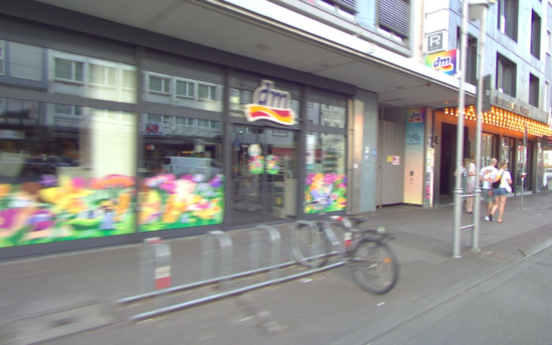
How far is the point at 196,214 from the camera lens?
6541 mm

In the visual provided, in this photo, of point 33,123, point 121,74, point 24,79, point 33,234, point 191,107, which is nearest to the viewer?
point 33,234

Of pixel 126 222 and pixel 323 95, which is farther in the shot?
pixel 323 95

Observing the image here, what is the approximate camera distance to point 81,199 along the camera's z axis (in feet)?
17.6

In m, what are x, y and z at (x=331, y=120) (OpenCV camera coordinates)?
(1.58, -1.42, 9.86)

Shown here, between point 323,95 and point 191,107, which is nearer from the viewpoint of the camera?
point 191,107

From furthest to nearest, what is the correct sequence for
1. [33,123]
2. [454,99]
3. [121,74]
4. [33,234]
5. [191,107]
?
1. [33,123]
2. [454,99]
3. [191,107]
4. [121,74]
5. [33,234]

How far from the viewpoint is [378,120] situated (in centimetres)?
1144

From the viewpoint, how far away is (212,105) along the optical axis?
722cm

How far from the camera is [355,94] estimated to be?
9.30 m

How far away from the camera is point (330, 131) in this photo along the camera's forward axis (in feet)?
28.8

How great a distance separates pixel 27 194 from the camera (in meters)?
4.94

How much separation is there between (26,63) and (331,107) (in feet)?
22.9

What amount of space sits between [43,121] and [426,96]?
13.5m

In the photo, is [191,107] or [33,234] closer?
[33,234]

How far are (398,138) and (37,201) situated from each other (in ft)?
35.3

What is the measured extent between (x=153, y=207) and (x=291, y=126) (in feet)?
11.6

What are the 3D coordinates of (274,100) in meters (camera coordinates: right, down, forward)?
(-0.02, -1.50, 7.57)

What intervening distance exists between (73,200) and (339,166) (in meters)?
6.46

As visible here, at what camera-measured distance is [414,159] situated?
488 inches

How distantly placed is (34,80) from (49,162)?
11.7 feet

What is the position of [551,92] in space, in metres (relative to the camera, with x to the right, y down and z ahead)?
(17.66, -4.91, 21.81)

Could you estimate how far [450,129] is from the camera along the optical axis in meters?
15.0
